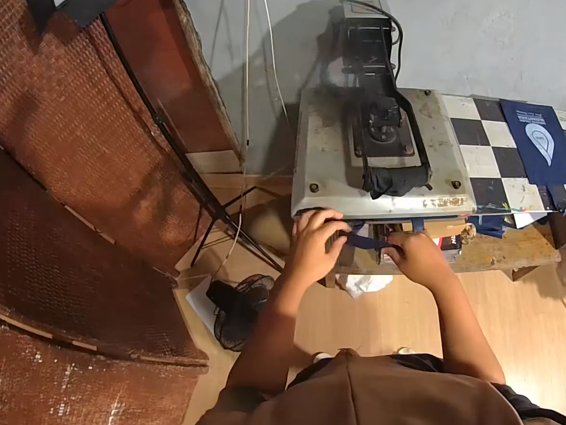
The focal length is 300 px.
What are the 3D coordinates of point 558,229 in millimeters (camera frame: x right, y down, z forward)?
(1338, 134, 985)

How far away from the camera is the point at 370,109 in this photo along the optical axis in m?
0.60

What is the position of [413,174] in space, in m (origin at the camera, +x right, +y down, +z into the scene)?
(0.218, -0.062, 0.458)

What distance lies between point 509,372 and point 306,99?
1.72 m

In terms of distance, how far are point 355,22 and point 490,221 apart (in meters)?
1.08

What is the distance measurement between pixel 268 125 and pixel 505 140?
1.05m

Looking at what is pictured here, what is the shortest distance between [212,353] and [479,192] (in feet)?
4.90

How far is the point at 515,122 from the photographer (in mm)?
814

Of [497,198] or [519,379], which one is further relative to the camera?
[519,379]

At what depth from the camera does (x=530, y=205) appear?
0.66 metres

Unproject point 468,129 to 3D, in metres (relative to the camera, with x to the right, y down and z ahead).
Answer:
(0.626, -0.276, 0.832)

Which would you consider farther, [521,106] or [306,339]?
[306,339]

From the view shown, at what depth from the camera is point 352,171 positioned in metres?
0.58

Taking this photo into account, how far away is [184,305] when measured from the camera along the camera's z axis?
1.54m

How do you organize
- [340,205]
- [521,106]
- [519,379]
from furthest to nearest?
[519,379]
[521,106]
[340,205]

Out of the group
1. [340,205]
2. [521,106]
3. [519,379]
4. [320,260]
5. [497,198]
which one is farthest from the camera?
[519,379]

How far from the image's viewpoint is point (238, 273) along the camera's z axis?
5.089 feet

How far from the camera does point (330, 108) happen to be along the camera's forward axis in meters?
0.68

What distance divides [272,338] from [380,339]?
3.689 ft

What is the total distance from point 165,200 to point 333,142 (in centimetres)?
92.3

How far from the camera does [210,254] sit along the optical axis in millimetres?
1688

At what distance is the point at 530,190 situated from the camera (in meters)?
0.69

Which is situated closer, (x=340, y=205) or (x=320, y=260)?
(x=320, y=260)
